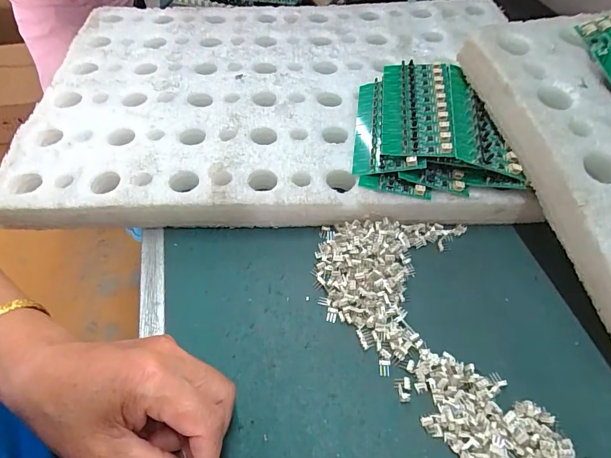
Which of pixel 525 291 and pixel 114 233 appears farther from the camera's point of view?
pixel 114 233

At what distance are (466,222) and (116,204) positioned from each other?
0.308 meters

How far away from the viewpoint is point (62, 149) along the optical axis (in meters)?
0.352

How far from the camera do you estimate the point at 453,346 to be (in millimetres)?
288

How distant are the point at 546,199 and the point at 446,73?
0.167 meters

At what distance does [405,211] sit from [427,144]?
0.060 metres

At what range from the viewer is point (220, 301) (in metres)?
0.302

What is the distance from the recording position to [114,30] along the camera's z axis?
19.17 inches

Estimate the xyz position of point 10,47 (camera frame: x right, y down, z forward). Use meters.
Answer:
(-0.976, -0.601, 1.209)

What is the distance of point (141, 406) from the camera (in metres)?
0.191

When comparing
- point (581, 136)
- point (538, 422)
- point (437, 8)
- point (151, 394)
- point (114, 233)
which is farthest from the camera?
point (114, 233)

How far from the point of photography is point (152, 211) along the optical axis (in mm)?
320

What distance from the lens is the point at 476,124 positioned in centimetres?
35.1

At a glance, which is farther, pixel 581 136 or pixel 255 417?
pixel 581 136

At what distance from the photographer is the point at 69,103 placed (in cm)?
40.2

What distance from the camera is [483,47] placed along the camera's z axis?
1.192ft

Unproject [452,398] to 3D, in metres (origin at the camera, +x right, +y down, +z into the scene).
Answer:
(0.098, 0.113, 0.259)

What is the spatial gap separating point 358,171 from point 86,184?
24.3 centimetres

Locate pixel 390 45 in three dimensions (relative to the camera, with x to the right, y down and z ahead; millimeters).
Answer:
(105, -229, 485)

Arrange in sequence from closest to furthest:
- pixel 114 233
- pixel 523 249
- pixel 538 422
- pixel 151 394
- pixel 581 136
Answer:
pixel 151 394
pixel 538 422
pixel 581 136
pixel 523 249
pixel 114 233

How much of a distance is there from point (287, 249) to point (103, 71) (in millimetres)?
312

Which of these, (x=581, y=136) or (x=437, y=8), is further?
(x=437, y=8)

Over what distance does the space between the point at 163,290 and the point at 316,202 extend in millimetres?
146
